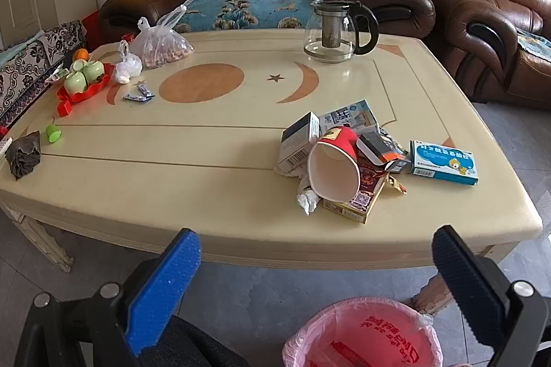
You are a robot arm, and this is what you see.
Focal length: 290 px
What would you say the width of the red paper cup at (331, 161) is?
5.6 centimeters
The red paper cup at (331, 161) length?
8.8 centimeters
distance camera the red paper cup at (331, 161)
32.7 centimeters
